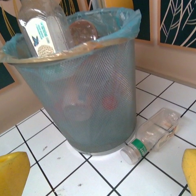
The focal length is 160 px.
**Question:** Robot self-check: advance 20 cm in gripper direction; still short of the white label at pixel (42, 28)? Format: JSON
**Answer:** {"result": false}

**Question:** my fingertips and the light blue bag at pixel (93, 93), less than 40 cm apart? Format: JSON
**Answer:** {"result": true}

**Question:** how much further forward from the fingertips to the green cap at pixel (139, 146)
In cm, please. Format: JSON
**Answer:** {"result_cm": 20}

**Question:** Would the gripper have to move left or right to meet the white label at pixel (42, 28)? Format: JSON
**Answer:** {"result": "left"}

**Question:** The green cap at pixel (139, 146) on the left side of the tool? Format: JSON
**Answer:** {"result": false}

